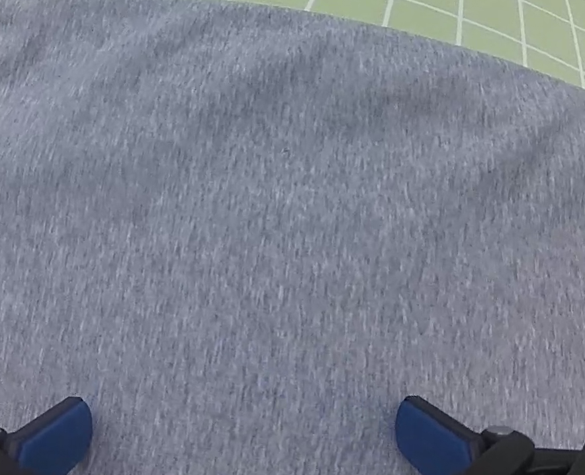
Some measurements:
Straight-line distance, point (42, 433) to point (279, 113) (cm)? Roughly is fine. Looks like 12cm.
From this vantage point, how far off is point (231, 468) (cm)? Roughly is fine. Roughly 12cm from the viewpoint.
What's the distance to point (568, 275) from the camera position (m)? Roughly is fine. Estimated at 0.15m.
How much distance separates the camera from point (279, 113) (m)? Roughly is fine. Estimated at 0.16m.
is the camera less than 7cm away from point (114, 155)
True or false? False
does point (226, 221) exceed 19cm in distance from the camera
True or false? False
